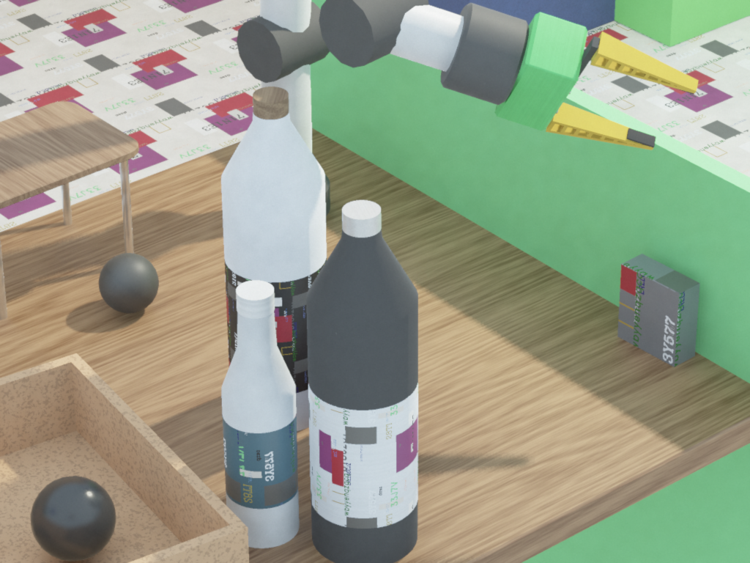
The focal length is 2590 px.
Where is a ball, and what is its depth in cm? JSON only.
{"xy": [128, 283], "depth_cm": 241.7}
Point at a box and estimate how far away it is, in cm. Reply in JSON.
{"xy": [658, 309], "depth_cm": 235.4}
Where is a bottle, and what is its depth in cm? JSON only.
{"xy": [363, 397], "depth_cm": 202.8}
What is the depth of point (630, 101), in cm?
413.4
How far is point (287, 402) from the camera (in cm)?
207.8
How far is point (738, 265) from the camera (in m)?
2.302
